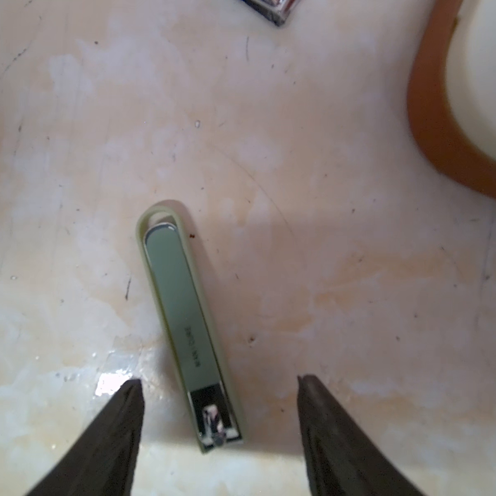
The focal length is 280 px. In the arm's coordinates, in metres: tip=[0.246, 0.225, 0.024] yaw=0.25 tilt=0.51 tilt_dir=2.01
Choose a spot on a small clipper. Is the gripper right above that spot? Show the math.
Small clipper: at (183, 311)
Where the gripper would land: (219, 388)
Error right in the picture ≈ -0.014 m
Error up in the picture ≈ 0.027 m
Picture right, in the arm's axes = (cos(yaw), sin(yaw)) = (cos(0.25), sin(0.25)) = (0.969, 0.247)
Picture up, in the arm's axes = (-sin(yaw), cos(yaw)) = (-0.247, 0.969)
Move = error right · picture right + error up · picture up = -0.014 · (0.969, 0.247) + 0.027 · (-0.247, 0.969) = (-0.020, 0.023) m
Goal = tip + move = (0.246, 0.225) + (-0.020, 0.023) = (0.226, 0.248) m
Distance to move = √((-0.020)² + 0.023²) = 0.030 m
Lined up (within 0.02 m)? 0.030 ≥ 0.02, so no
